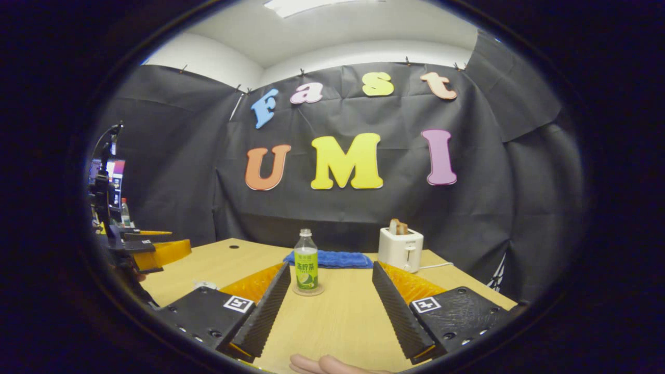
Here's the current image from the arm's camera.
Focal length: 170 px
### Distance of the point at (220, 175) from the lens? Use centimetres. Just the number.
107.6

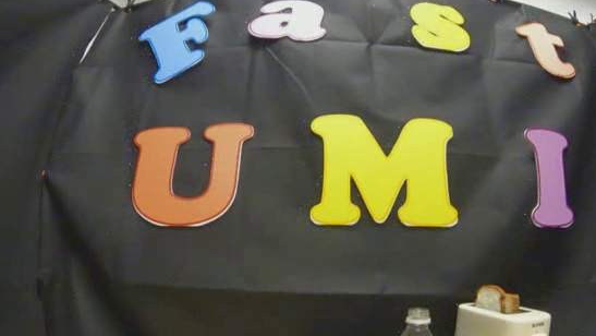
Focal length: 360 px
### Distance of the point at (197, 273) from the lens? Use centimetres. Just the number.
68.9

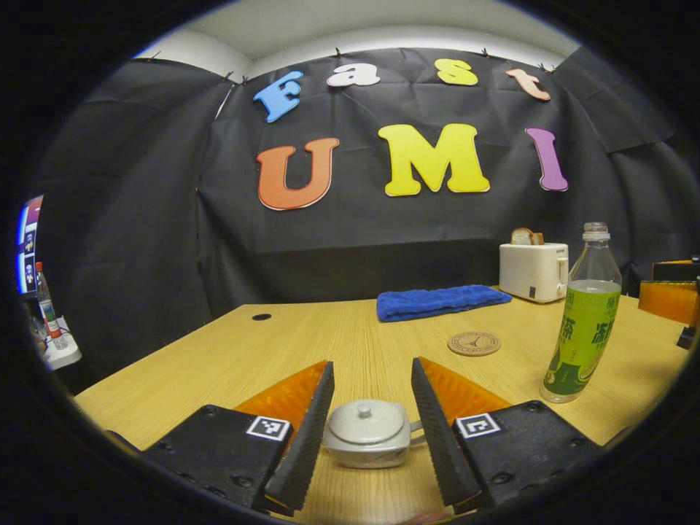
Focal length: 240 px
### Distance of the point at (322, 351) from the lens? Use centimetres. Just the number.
36.8

